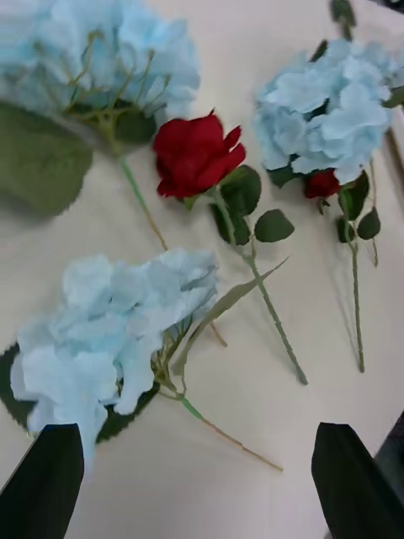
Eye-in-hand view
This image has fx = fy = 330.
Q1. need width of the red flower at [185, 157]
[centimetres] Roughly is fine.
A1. 8 cm

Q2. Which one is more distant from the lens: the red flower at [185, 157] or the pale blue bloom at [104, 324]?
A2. the red flower

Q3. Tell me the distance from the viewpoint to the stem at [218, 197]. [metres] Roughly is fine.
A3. 0.33 m

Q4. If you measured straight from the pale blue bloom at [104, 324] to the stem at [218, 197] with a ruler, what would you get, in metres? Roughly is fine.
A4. 0.20 m

